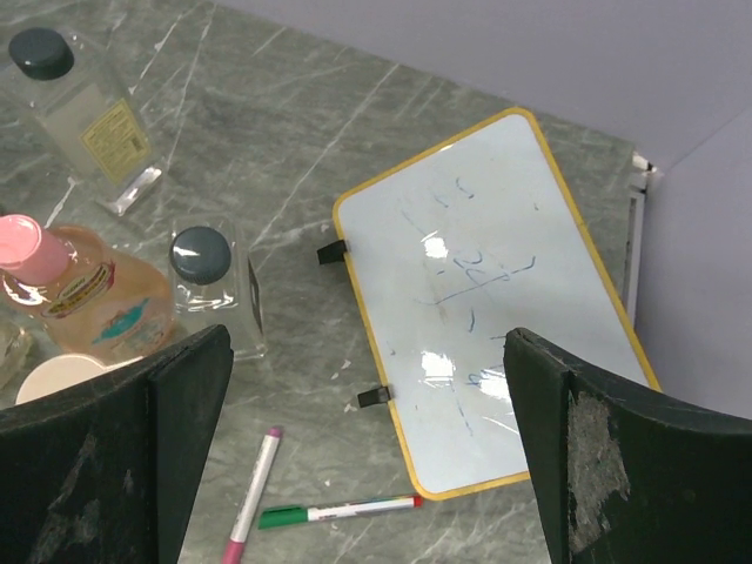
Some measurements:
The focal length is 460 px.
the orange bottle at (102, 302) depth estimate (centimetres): 31
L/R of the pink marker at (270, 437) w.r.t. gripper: left
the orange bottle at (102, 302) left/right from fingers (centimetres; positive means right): -19
